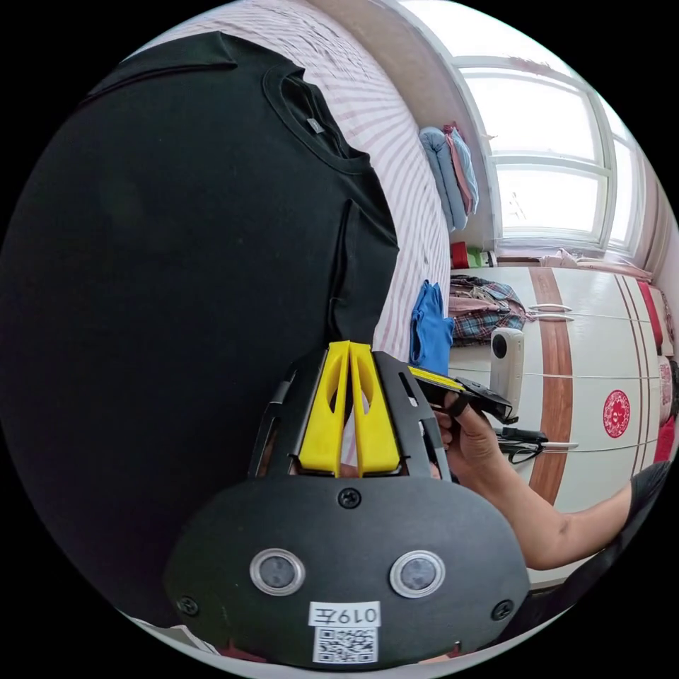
Q: Guess how far the point at (252,351) is from the lens.
A: 14.0 cm
Q: Find the distance between the point at (409,278) and the camera.
A: 38.9 cm
Q: Let me know the depth of the point at (387,184).
A: 29.7 cm
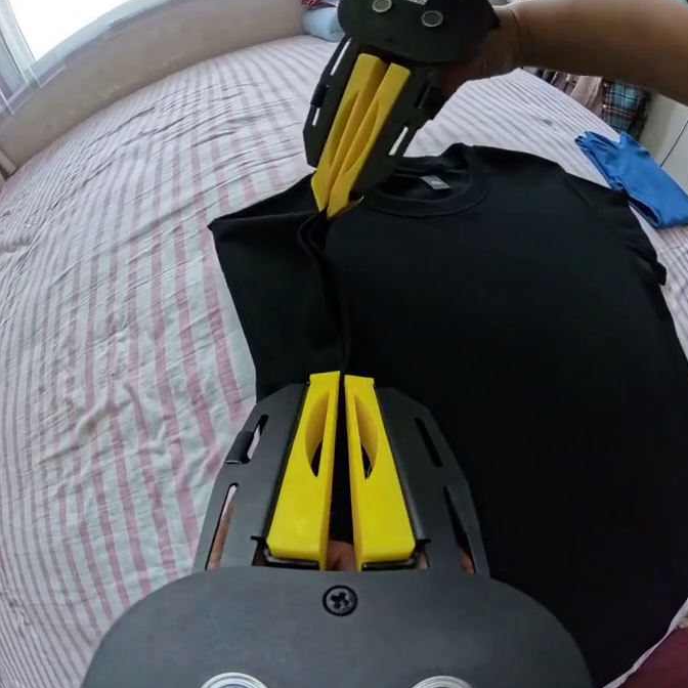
Q: Guess how far the point at (423,245) is from the lens.
A: 29.1 cm
Q: Find the distance between the point at (190,545) and the camera.
A: 18.7 cm
Q: Let me know the depth of the point at (575,475).
A: 18.9 cm
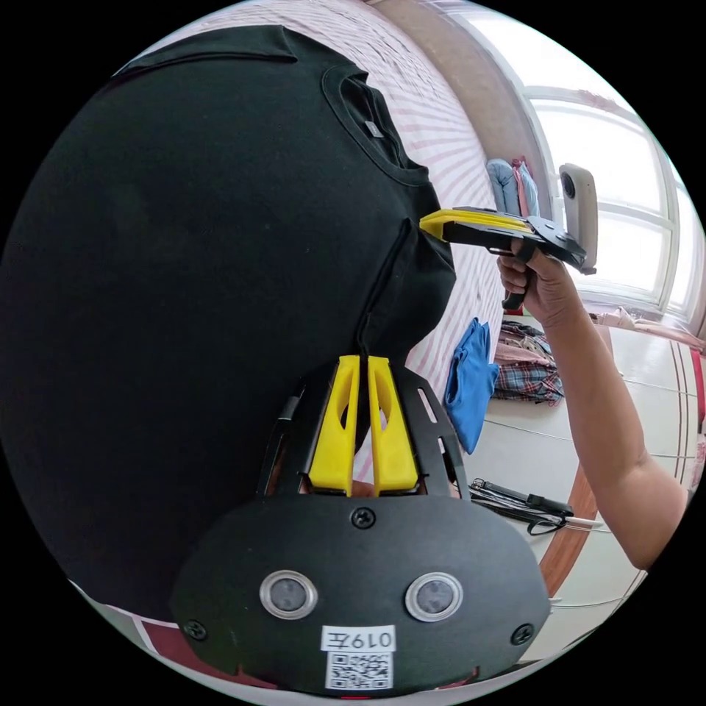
Q: Guess how far the point at (233,282) is from the lens.
A: 10.3 cm
Q: Find the distance between the point at (282,347) and the camera.
A: 13.2 cm
Q: Let me know the depth of the point at (381,331).
A: 19.6 cm
